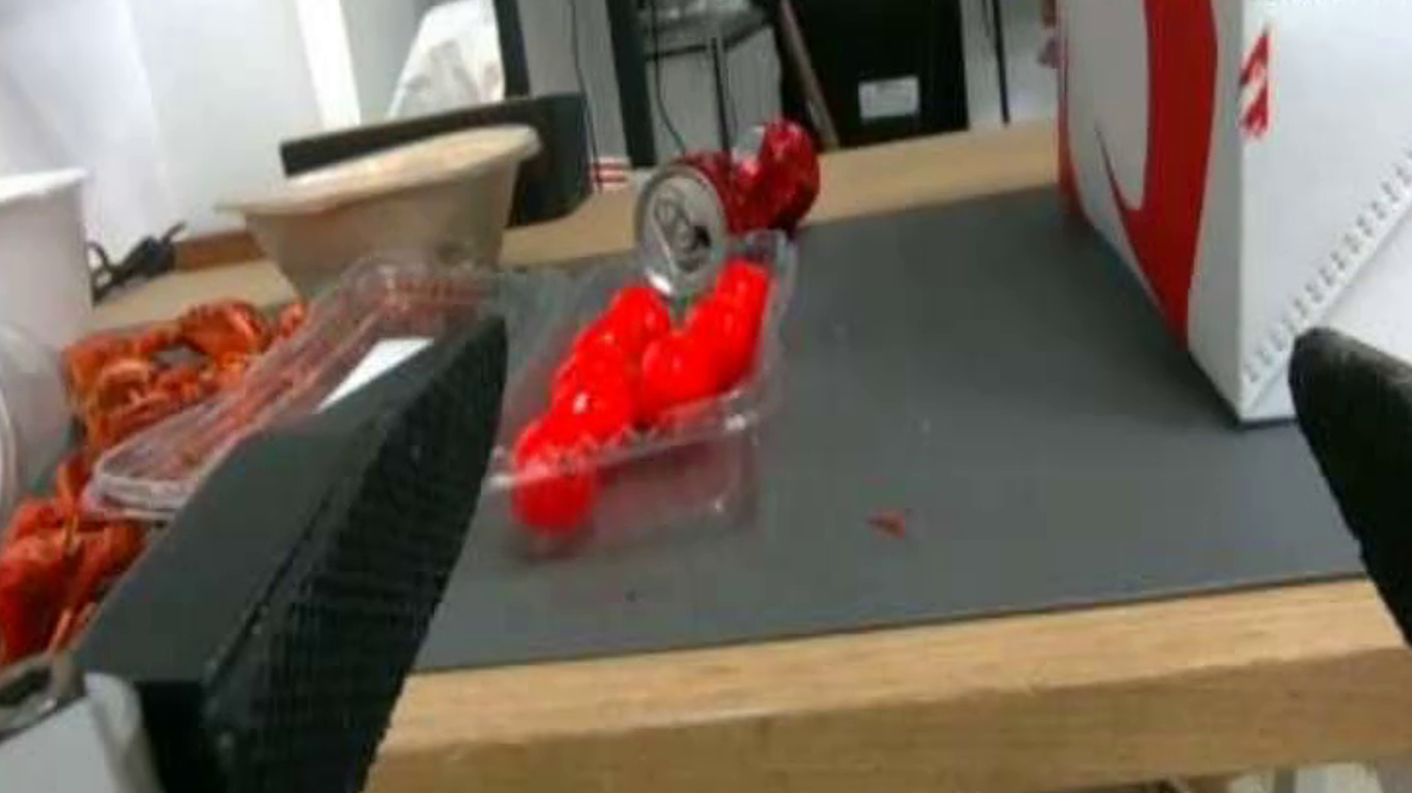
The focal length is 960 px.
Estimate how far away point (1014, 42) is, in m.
2.603
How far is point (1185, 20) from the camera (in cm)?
29.4
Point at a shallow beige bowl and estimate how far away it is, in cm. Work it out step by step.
Position in the image: (434, 193)
Endpoints: (254, 235), (512, 193)
Span in pixels = √((512 - 254)² + (235 - 193)²) = 261 px
True span ≈ 14.8 cm
Depth = focal length × true span / span in pixels = 960 × 14.8 / 261 = 54.4 cm
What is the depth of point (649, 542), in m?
0.291
